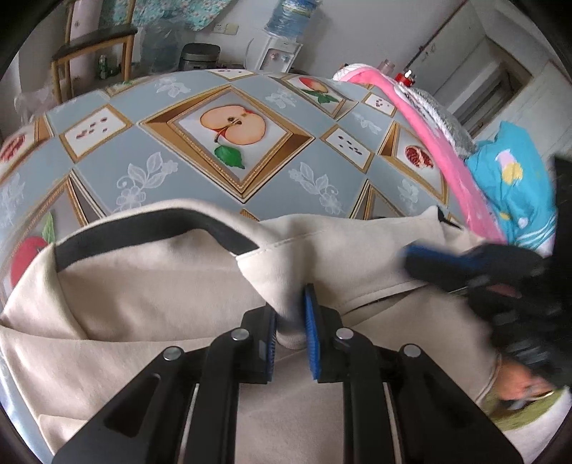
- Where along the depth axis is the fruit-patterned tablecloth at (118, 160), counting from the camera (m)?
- about 0.126 m
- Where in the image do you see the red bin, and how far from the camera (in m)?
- not in this picture
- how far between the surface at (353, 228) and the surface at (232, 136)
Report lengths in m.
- about 0.134 m
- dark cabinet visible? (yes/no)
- no
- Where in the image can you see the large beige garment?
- (142, 292)
